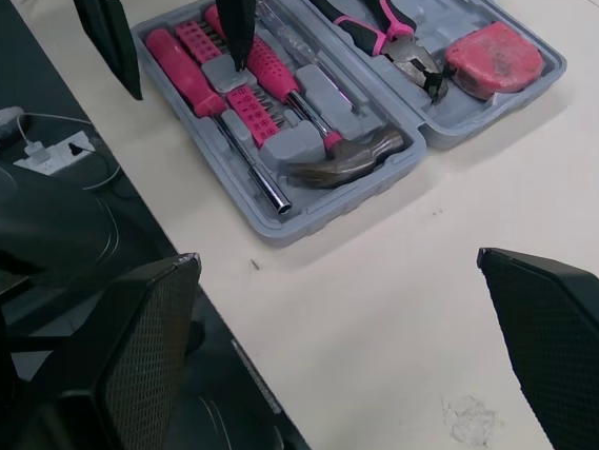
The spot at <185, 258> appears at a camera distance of 96 millimeters.
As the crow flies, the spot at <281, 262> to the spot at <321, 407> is 80 millimeters.
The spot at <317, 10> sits 315 millimeters from the camera.
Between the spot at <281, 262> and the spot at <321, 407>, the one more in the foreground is the spot at <321, 407>.
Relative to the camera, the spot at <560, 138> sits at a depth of 287 millimeters.
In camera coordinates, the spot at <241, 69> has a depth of 280 millimeters.
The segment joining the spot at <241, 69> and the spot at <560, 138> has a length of 225 millimeters.
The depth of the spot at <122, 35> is 206 millimeters.
